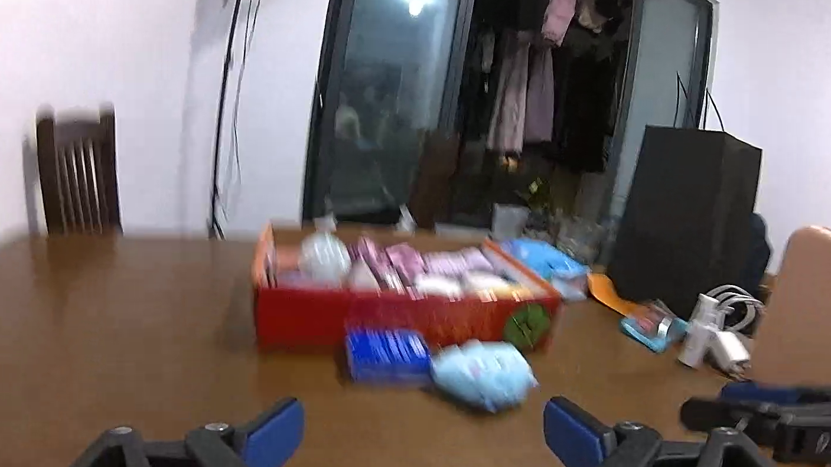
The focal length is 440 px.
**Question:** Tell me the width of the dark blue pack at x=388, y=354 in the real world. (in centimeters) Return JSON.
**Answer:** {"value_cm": 7.6}

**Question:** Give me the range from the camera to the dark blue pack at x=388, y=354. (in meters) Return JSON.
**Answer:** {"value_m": 0.384}

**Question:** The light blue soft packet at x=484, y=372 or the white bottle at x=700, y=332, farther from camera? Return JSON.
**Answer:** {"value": "white bottle"}

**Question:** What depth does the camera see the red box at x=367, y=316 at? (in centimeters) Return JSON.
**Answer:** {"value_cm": 40.8}

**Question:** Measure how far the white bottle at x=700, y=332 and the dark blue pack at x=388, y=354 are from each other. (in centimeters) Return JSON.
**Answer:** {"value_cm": 40.2}

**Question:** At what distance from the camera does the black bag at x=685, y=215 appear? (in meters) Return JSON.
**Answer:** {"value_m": 0.602}

